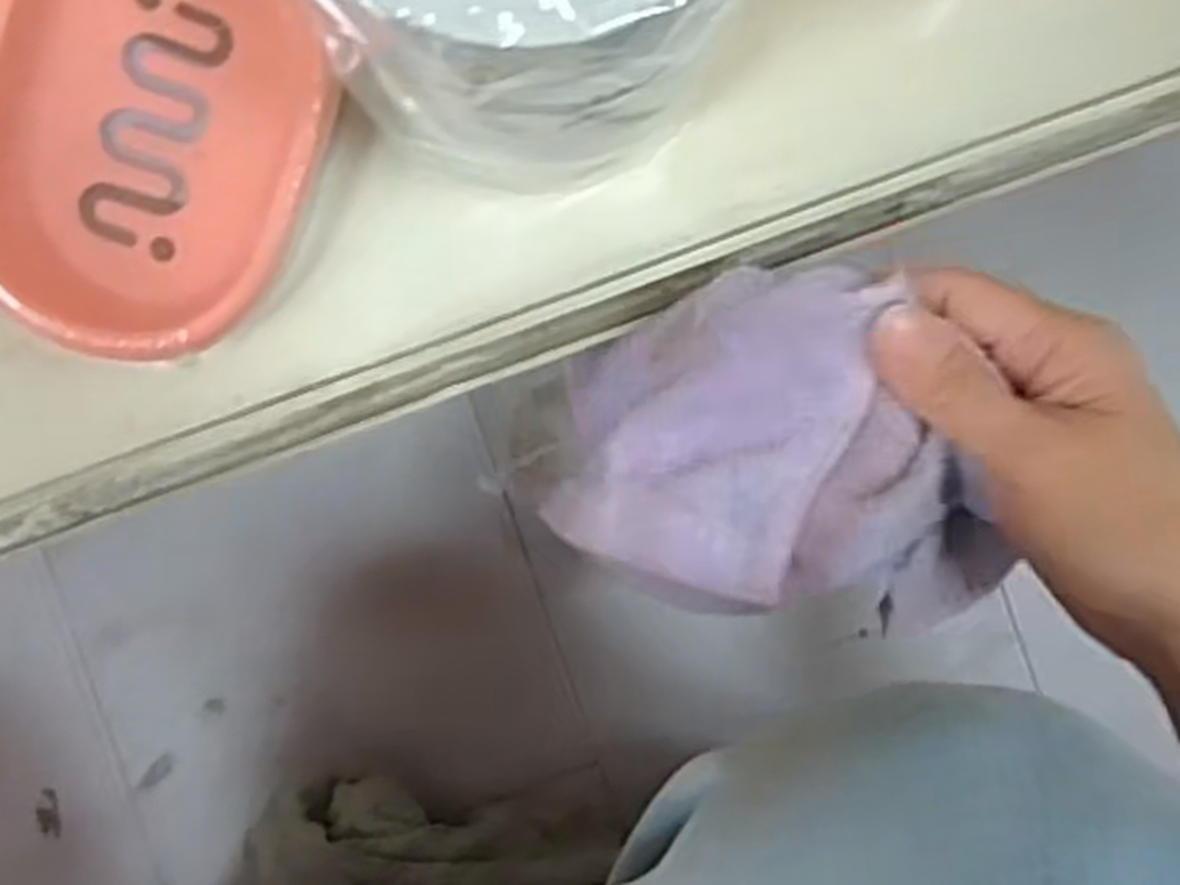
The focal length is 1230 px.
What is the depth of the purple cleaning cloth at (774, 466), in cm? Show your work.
Edges: (537, 507), (988, 507)
True size ≈ 14.0 cm
Size in the image = 988 - 537 = 451 px
Distance from the camera = focal length * true size / size in the image = 1230 * 14.0 / 451 = 38.2 cm
